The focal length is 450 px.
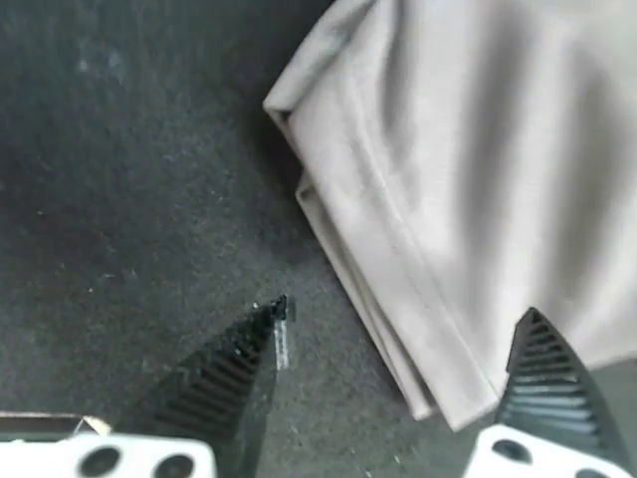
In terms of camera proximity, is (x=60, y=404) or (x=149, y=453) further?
(x=60, y=404)

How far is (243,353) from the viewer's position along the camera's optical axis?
4.07 inches

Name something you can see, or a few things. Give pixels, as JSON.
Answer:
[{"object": "grey shirt", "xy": [467, 170]}]

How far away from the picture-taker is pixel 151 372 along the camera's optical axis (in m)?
0.151

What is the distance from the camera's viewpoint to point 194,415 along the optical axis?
0.085 m

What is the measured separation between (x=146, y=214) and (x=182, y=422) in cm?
6.7

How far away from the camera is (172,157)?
0.123 meters

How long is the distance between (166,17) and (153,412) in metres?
0.091

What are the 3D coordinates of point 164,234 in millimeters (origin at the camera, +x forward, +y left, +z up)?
(132, 49, 1)

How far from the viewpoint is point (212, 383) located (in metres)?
0.093

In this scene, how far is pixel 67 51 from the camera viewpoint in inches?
4.44

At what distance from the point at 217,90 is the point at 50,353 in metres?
0.102

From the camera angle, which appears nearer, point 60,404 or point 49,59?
point 49,59

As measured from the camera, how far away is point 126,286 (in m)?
0.138

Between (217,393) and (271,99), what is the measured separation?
73mm

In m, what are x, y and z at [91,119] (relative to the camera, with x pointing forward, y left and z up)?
(0.119, 0.064, 0.032)

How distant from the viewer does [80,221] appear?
130mm

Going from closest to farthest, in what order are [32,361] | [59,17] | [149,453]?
[149,453]
[59,17]
[32,361]
